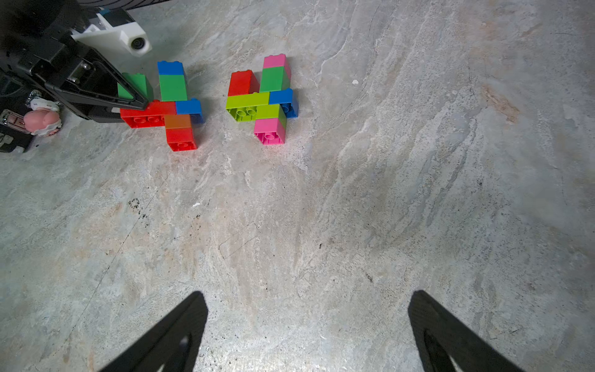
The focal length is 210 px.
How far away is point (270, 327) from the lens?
0.754 ft

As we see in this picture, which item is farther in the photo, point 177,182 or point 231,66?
point 231,66

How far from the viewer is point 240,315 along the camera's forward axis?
0.239 m

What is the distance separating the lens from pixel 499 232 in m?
0.217

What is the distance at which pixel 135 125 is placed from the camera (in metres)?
0.317

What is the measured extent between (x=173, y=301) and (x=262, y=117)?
244 millimetres

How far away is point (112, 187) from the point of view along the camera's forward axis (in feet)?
1.089

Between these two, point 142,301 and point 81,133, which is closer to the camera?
point 142,301

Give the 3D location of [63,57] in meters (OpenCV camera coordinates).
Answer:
(-0.286, -0.140, 0.249)

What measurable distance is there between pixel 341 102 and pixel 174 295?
32.4cm

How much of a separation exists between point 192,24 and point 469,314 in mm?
614

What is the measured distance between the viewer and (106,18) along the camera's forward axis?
0.939ft

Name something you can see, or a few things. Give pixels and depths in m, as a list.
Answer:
- dark green brick (136, 83): 0.290 m

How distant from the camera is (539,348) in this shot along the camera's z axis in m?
0.185

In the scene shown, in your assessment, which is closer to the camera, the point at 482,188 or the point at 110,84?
the point at 482,188

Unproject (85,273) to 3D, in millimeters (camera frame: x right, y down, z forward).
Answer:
(-306, 117, 294)

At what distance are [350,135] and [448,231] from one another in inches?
6.01

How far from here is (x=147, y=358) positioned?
65mm
